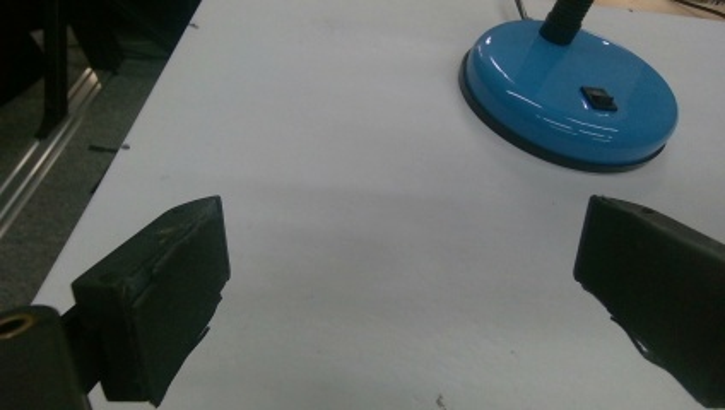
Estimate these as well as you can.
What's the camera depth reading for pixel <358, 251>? 16.7cm.
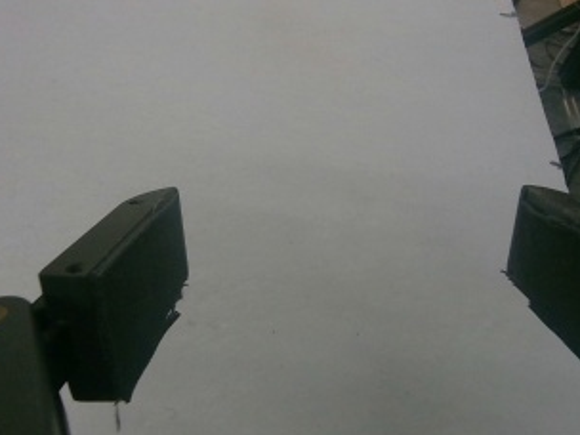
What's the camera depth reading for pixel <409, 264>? 15.4cm.
